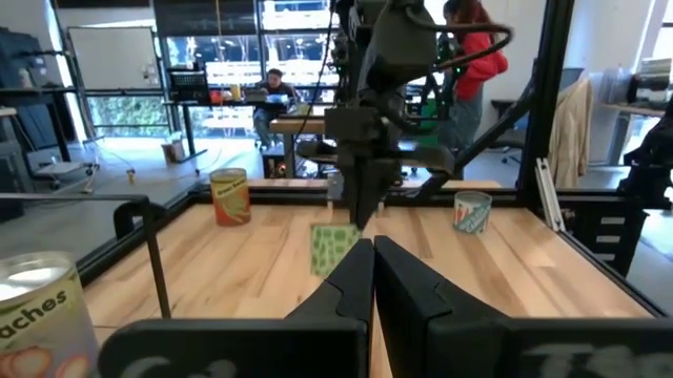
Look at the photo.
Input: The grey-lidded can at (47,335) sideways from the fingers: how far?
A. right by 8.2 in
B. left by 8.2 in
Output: B. left by 8.2 in
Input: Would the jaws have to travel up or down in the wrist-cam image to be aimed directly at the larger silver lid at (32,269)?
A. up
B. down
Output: B. down
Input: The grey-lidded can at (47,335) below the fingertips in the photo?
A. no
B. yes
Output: B. yes
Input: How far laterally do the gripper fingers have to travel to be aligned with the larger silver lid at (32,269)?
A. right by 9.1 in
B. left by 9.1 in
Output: B. left by 9.1 in
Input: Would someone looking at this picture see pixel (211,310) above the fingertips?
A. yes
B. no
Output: B. no
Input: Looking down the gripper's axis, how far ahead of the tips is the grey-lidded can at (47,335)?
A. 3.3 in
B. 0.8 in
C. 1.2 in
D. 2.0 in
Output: A. 3.3 in
